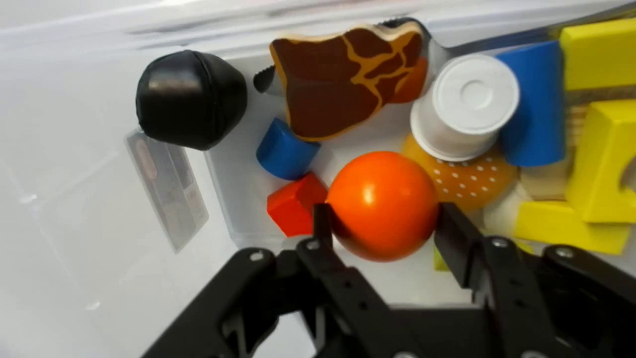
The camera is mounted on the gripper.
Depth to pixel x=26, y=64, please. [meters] 0.260 m
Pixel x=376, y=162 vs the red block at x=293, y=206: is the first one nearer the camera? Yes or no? yes
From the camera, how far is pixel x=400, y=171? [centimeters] 15.9 cm
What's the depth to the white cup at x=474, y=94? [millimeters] 164 mm
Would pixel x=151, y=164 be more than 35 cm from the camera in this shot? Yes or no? no
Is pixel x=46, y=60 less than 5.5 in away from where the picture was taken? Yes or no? no
